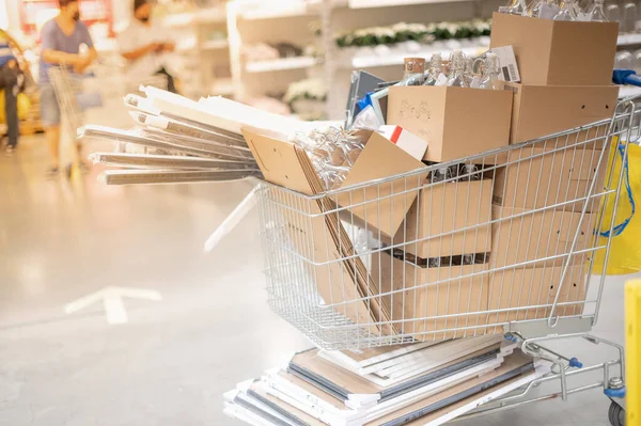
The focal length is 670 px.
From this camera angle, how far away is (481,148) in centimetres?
167

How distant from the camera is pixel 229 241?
4.37 metres

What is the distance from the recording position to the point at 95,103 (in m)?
6.80

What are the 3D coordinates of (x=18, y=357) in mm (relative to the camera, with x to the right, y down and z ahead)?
(-1312, 627, 2932)

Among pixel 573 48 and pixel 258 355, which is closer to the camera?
pixel 573 48

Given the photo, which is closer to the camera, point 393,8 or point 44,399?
point 44,399

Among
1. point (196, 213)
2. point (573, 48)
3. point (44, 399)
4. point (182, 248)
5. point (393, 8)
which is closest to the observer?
point (573, 48)

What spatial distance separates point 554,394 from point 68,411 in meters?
1.70

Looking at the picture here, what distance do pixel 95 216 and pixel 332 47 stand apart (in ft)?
8.21

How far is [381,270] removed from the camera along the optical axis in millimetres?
1996

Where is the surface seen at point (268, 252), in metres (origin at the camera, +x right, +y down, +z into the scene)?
(-0.15, 0.12, 1.96)

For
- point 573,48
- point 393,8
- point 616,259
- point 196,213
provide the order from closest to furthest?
point 573,48 → point 616,259 → point 196,213 → point 393,8

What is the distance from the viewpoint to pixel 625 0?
589 cm

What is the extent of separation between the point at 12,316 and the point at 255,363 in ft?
4.70

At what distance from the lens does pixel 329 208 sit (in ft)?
5.63

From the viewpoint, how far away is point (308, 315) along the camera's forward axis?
187cm

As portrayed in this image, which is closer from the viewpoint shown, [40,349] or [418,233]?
[418,233]

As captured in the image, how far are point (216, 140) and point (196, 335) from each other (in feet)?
4.91

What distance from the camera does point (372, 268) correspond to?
2.05 meters

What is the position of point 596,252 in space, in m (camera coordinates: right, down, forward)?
(0.81, 0.12, 1.97)

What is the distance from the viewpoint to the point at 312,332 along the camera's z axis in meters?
1.82

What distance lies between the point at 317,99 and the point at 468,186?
5.35 m

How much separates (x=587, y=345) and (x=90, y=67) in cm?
590
